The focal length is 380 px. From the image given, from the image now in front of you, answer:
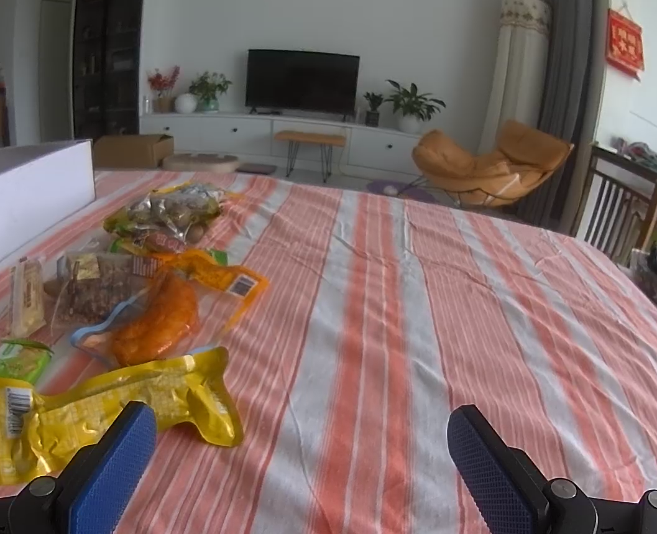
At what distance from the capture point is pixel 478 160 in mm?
2232

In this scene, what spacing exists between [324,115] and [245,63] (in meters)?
0.803

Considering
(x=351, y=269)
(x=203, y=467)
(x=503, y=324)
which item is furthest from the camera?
(x=351, y=269)

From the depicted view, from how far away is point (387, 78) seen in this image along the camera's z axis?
2778 millimetres

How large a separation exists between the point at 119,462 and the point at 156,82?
3.571m

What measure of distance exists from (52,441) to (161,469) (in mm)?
67

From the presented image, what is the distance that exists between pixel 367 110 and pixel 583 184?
172.6 cm

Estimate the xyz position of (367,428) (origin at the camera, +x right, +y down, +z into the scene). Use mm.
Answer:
(26, 102, 229)

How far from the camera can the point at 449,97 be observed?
2777 millimetres

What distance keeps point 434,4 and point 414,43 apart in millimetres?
398

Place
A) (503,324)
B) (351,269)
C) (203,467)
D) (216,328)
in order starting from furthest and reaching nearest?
(351,269) > (503,324) > (216,328) > (203,467)

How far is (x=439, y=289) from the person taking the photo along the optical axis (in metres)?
0.408

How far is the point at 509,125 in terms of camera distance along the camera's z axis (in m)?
2.285

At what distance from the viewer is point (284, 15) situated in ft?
8.663

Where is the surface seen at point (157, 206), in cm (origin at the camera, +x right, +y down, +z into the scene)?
(-18.3, -6.9, 38.3)

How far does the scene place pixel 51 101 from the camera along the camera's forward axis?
328.0 centimetres

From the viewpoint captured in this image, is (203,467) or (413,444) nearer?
(203,467)

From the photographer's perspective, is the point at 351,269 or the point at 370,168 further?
the point at 370,168

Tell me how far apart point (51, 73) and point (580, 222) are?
17.303ft

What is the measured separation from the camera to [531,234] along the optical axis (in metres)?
0.644

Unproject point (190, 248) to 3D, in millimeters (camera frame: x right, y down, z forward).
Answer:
(-143, -20, 382)

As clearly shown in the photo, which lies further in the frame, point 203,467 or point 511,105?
point 511,105

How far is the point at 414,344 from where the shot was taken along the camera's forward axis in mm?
313
